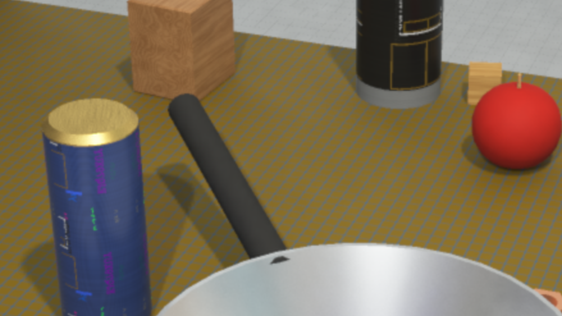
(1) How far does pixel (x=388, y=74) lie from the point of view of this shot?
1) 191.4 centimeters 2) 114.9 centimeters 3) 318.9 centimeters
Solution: 2
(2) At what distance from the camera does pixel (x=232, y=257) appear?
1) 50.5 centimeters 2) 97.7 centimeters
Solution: 2
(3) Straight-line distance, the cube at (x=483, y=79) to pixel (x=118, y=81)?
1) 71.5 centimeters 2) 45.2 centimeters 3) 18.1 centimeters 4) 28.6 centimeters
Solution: 4
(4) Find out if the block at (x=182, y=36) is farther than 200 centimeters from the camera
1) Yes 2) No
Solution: 2
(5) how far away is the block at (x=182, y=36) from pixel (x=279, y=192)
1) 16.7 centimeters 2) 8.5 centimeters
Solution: 1
